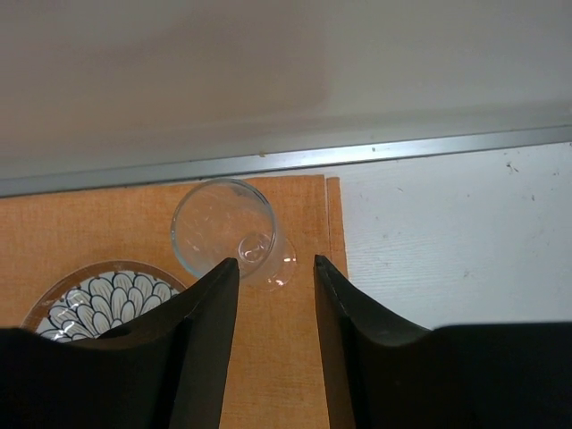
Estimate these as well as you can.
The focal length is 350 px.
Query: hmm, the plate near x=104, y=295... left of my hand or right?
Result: Left
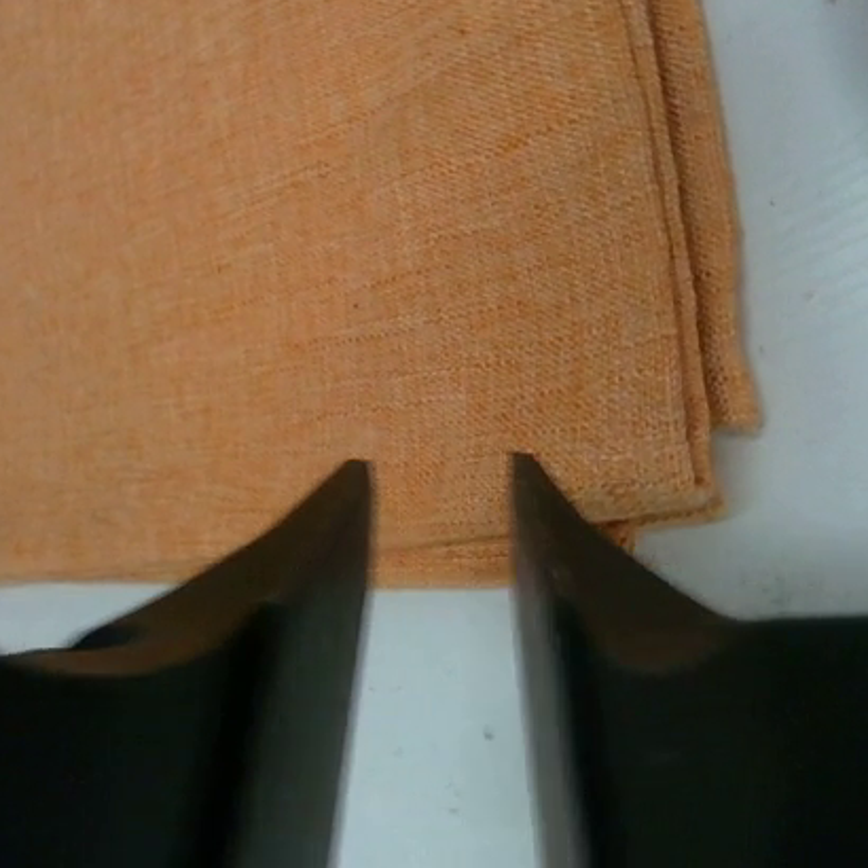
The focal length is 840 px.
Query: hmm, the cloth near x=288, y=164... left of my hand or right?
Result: Left
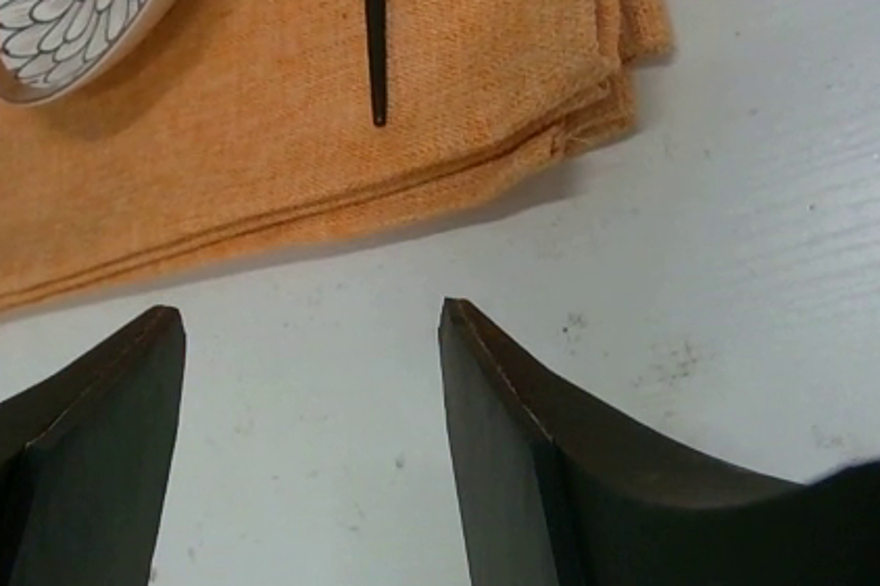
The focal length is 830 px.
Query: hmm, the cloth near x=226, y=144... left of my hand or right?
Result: Left
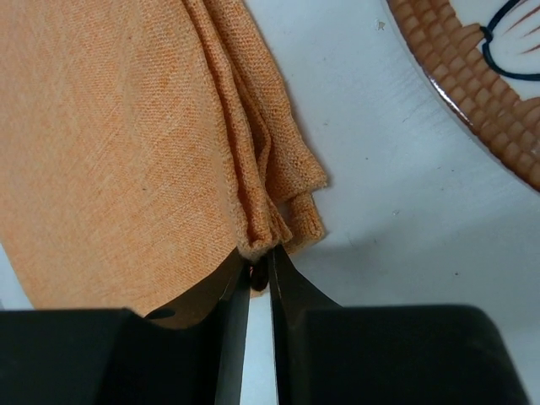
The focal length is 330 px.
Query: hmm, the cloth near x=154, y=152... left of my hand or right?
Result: Left
